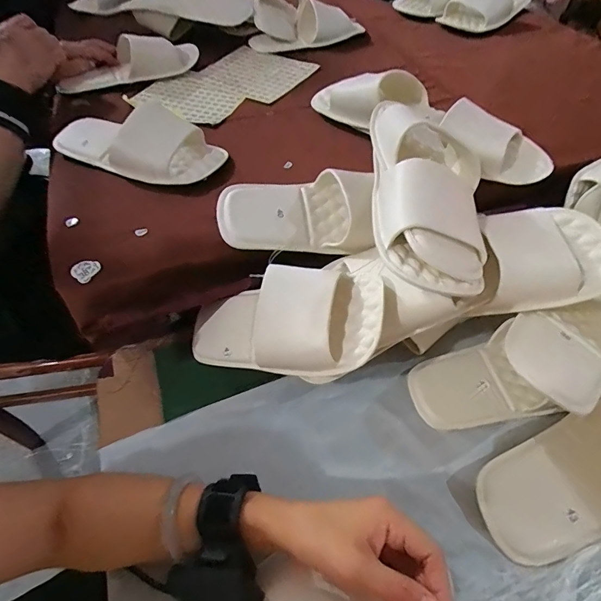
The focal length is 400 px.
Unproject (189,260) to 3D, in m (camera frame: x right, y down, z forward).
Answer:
(-0.120, -0.043, 0.429)

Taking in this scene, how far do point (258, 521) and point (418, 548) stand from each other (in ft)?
0.365

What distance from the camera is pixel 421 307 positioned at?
36.0 centimetres

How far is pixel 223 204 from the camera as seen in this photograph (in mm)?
428

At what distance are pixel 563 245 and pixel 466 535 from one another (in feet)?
0.934

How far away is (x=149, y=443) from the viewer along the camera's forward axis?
1.335 feet

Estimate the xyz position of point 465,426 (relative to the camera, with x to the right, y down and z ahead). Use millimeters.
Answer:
(170, 130, 409)

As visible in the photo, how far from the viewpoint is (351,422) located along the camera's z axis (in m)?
0.420

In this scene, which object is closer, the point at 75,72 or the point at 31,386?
the point at 75,72

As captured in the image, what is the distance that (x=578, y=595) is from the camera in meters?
0.310

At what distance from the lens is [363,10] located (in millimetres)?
822

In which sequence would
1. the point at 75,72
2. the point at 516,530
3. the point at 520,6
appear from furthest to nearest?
the point at 520,6 → the point at 75,72 → the point at 516,530

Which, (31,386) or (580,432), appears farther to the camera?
(31,386)

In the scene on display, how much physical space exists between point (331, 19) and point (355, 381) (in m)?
0.644

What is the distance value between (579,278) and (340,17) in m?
0.605

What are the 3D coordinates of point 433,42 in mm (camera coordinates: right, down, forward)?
(252, -489, 749)

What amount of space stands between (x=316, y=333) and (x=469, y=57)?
66.3 centimetres

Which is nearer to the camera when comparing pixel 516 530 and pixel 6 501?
pixel 6 501

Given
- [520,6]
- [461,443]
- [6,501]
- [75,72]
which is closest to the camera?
[6,501]

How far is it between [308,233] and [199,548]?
1.004ft

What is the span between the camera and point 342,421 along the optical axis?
1.377ft

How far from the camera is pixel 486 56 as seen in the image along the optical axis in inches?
28.37

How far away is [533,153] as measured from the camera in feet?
1.628
